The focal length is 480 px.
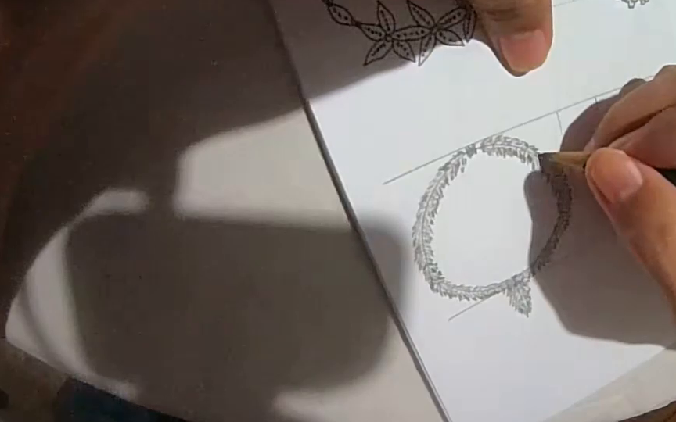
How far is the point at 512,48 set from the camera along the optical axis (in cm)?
13.0

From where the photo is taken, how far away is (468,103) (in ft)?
0.455

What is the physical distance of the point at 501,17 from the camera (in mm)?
118

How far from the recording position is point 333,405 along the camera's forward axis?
0.171 m

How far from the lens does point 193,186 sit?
137 mm

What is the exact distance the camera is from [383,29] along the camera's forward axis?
5.00 inches
